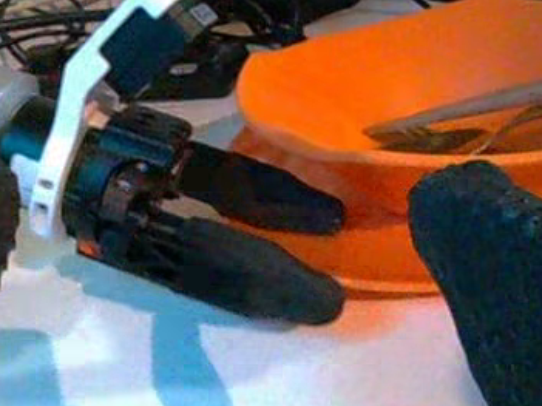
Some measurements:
What's the z-distance of the spot at pixel (264, 189) from the camera?
Options: 16.4 centimeters | 9.9 centimeters | 6.0 centimeters | 27.2 centimeters
27.2 centimeters
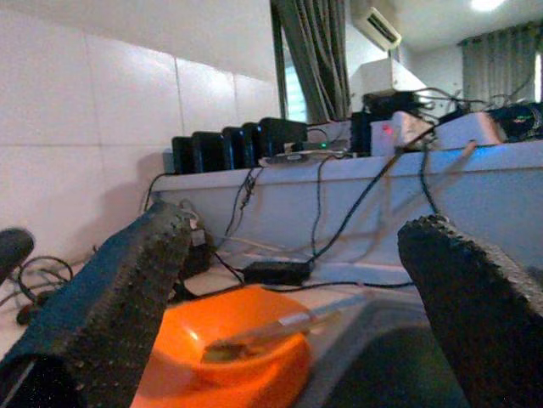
What's the z-distance of the spot at pixel (396, 216) from the camera?
Options: 103.4 centimeters | 56.7 centimeters
56.7 centimeters
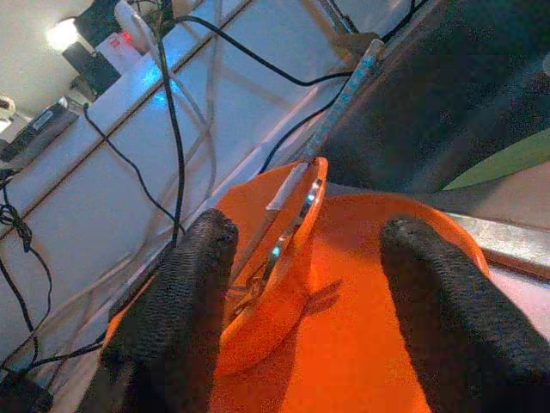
What's the z-distance of the spot at pixel (58, 299) from the camera?
Options: 48.1 centimeters | 27.9 centimeters
48.1 centimeters
